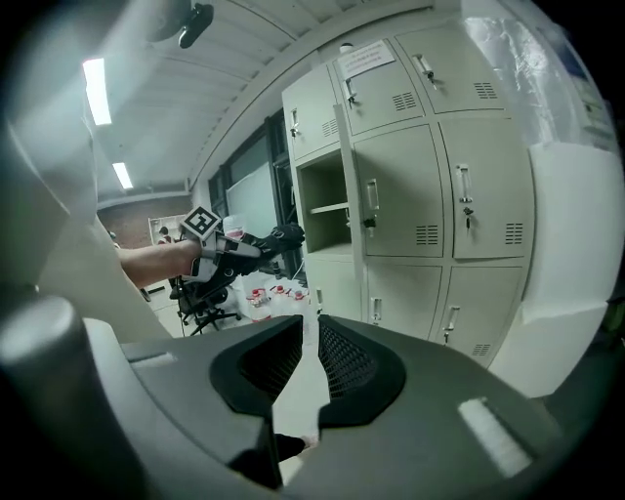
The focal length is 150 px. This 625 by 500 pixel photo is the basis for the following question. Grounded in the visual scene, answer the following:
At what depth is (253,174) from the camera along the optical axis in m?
2.043

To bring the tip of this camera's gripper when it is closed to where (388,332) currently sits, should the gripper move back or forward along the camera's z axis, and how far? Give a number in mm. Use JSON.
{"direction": "back", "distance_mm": 32}

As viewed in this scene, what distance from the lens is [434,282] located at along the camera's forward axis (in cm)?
39.8

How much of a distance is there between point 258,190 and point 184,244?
201.5cm

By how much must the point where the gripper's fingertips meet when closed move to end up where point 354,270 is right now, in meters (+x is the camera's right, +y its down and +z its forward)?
(0.100, 0.005, 0.210)

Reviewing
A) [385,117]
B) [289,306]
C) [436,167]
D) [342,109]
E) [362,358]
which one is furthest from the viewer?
[289,306]

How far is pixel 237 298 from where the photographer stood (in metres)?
1.726

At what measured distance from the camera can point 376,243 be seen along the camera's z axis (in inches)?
19.63

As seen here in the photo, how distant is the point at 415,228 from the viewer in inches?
16.09

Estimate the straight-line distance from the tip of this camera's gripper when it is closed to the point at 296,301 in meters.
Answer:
1.173

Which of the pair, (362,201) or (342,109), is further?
(362,201)

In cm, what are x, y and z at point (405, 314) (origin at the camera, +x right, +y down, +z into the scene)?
(35.2, 27.0, 47.4)

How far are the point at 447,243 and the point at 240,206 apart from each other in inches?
108.05

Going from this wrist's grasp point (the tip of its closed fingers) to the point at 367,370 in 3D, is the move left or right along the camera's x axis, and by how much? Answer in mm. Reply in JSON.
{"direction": "right", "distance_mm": 33}

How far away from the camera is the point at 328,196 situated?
82.7 centimetres

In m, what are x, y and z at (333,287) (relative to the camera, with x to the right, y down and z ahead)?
(0.095, 0.199, 0.653)

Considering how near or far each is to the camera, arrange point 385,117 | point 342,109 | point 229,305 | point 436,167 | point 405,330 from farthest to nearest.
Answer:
point 229,305
point 405,330
point 385,117
point 436,167
point 342,109

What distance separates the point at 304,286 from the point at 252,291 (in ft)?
1.822

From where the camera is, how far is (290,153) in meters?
0.640

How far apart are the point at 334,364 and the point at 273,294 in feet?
4.660

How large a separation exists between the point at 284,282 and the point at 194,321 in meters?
1.389

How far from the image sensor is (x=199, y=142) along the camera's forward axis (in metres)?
1.968

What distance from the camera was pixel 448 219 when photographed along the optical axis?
13.44 inches

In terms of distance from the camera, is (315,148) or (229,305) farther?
(229,305)

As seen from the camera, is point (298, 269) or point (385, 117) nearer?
point (385, 117)

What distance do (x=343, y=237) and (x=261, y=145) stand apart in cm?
196.2

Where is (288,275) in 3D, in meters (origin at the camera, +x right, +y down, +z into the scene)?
(-0.310, 0.412, 1.860)
